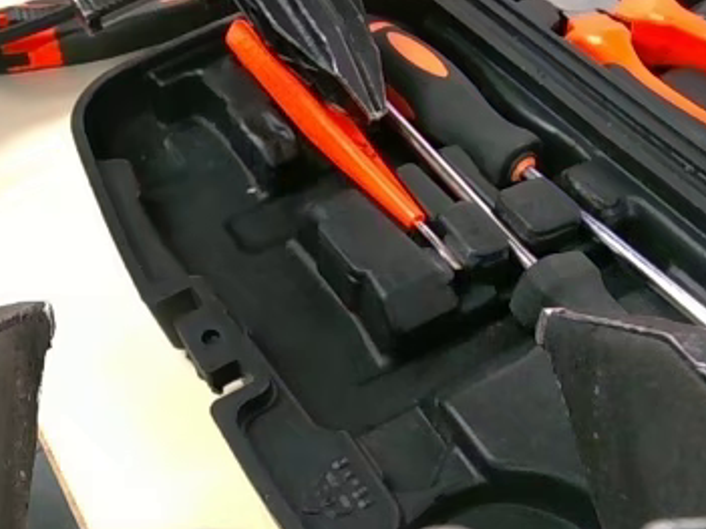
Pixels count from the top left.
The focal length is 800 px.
1. How far from the camera would you say the surface at column 123, row 125 is? (in centimetres)
It's 27.1 centimetres away.
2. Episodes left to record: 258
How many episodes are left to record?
258 episodes
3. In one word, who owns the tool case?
Unknown
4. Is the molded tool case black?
Yes, it's black.
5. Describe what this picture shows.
A black molded tool case holding screwdrivers and other orange-and-black tools lies open on a pale surface, with dark gripper fingers at the edges of the view.
6. Distance of the red screwdriver at pixel column 324, row 129 from the lens? (in centimetres)
Roughly 24.9 centimetres.
7. Estimate the distance from the camera to the surface at column 403, row 357. (in centimetres)
I'd say 22.0 centimetres.
